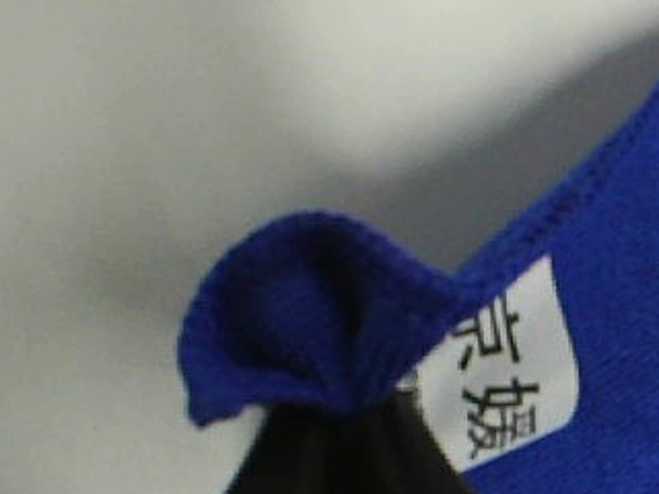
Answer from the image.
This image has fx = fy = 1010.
What depth does the camera see the surface at x=561, y=383 at? Use centimeters. Number only. 16.8
Camera distance of the surface at x=412, y=1? Use centimeters. Number only. 15.7
Camera distance of the surface at x=209, y=171? Use centimeters. Number only. 15.2
Compute the depth of the surface at x=651, y=52 in camera coordinates. Use centimeters. Number only. 17.0
Report the depth value at the surface at x=404, y=470. Use centimeters. Number only. 9.7
How far does the camera sit from the surface at x=281, y=122? Use centimeters. Number only. 15.4
